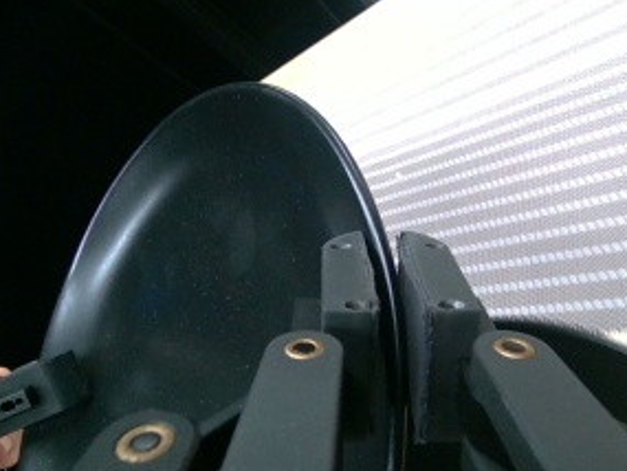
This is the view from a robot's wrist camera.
(1) What's the distance from my viewpoint to the point at [95, 126]? I need it in inches. Digits only.
Solution: 49.7
(2) Under 20 inches from the camera, the point at [526, 318]?
Solution: Yep.
(3) Any idea how far the point at [166, 384] is from the point at [95, 126]? I need it in inches. Digits only.
Solution: 48.5
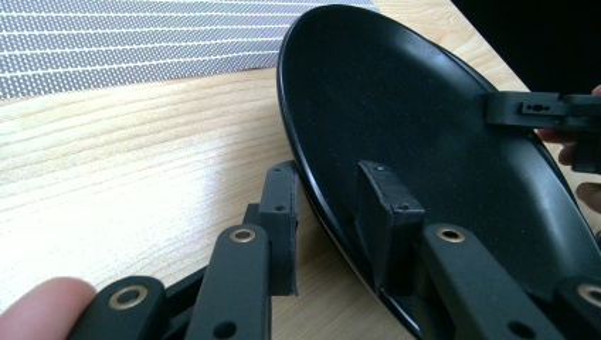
(4) What's the distance from my viewpoint to the point at [102, 38]? I need it in inches. Digits only.
Solution: 6.5
(5) Under 3.7 inches from the camera, the point at [471, 126]?
Solution: Nope.
(6) Any idea how far the point at [47, 133] is from the point at [197, 153]? I need it in inches. Digits only.
Solution: 2.5
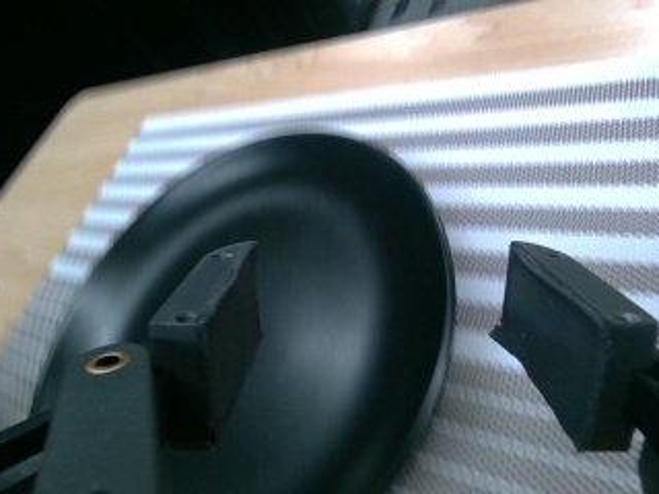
(7) What's the distance from my viewpoint to the point at [171, 165]? I need it in inches. Digits only.
Solution: 13.0
(8) Under 1.6 inches from the camera, the point at [217, 297]?
Solution: Nope.
(9) Any idea how far the point at [171, 165] is from the point at [77, 229]? I need it in inches. Digits only.
Solution: 3.6
